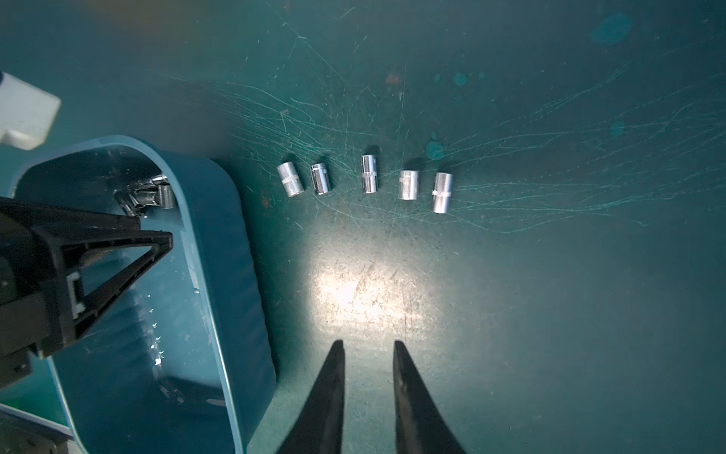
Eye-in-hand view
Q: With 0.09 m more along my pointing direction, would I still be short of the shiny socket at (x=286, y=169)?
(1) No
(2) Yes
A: 2
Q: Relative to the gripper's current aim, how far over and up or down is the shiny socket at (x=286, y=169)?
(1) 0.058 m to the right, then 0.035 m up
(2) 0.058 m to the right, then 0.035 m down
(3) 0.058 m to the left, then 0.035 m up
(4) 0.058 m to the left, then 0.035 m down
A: 3
